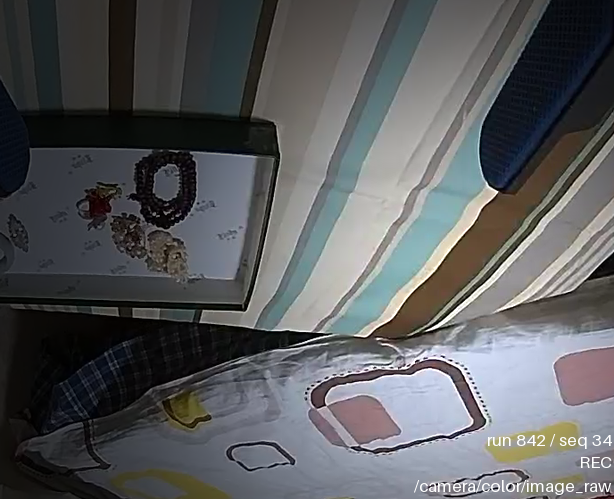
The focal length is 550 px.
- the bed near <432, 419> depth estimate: 79.5 centimetres.
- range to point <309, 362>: 77.0 centimetres.
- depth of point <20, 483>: 97.0 centimetres.
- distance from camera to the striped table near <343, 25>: 32.2 centimetres.
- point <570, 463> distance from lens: 109.3 centimetres.
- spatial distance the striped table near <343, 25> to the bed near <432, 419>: 63.7 centimetres.
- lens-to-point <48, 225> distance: 44.8 centimetres.
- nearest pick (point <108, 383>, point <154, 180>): Point <154, 180>.
